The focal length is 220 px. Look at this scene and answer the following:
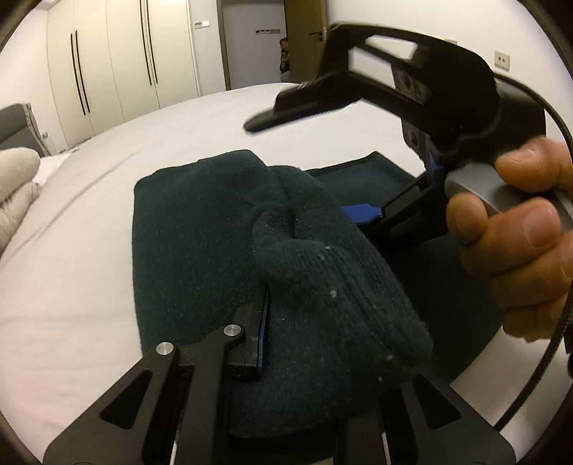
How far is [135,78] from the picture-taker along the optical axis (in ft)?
4.715

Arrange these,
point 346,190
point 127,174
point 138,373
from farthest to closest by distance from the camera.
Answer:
point 127,174, point 346,190, point 138,373

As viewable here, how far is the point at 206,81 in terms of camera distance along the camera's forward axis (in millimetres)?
2133

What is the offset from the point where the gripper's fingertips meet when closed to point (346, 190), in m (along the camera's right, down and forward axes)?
(0.087, -0.090, 0.152)

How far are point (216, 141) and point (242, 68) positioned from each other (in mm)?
3346

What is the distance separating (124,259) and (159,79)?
2.300 metres

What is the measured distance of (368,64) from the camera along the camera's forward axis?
1395 mm

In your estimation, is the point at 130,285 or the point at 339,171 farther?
the point at 339,171

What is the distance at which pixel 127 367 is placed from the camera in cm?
13.7

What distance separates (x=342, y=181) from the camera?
0.985ft

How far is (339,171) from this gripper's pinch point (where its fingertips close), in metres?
0.249

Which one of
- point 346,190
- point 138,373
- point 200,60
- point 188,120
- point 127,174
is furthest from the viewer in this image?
point 200,60

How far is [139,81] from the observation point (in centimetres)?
148.2

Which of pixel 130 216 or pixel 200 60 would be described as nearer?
pixel 130 216

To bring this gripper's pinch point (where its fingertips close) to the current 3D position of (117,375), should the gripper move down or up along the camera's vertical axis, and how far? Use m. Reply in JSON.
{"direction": "down", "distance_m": 0.097}

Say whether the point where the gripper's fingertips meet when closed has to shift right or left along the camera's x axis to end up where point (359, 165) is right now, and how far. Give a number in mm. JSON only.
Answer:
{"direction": "right", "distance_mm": 128}

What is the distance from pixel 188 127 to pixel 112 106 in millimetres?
1877

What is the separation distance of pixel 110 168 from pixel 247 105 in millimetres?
597

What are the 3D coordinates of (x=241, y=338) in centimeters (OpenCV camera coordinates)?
(-1.4, 3.8, 7.2)

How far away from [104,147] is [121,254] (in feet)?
3.111

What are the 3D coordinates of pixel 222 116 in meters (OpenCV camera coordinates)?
(-0.212, -0.421, 0.709)

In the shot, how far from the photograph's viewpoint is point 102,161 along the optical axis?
1.934ft

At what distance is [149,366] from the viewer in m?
0.052

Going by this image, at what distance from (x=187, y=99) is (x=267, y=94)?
1.394 m

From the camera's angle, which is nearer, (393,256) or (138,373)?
(138,373)

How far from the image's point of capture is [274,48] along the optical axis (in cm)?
274.3

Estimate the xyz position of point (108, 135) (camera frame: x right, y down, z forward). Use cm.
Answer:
(-108.0, -61.0, 97.7)
